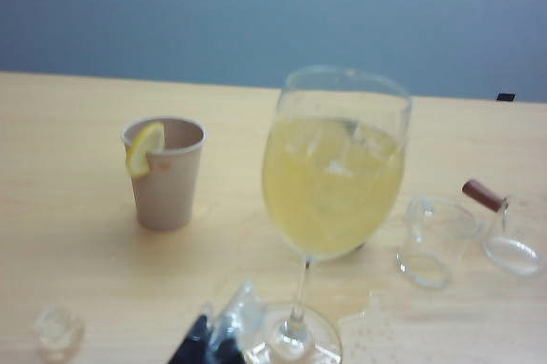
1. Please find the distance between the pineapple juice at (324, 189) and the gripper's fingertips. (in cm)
Approx. 12.8 centimetres.
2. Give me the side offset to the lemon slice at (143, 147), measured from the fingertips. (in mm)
Left: 82 millimetres.
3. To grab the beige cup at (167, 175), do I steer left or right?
Left.
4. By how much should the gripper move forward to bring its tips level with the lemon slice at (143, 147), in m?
Approx. 0.245 metres.
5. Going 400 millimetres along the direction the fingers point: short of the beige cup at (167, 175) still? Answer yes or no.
No.
